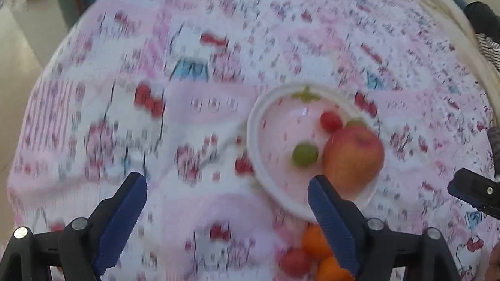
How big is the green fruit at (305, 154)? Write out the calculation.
Actual span ≈ 3.1 cm
Opposite edges: (305, 141), (305, 167)
Span in pixels = 167 - 141 = 26 px
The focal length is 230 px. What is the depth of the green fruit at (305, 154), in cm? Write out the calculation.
Distance from the camera = focal length · actual span / span in pixels = 230 · 3.1 / 26 = 27.4 cm
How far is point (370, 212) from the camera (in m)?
0.239
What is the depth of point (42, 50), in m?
0.653
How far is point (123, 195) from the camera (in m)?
0.089
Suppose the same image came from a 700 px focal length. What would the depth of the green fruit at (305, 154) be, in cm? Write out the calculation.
Distance from the camera = focal length · actual span / span in pixels = 700 · 3.1 / 26 = 83.5 cm
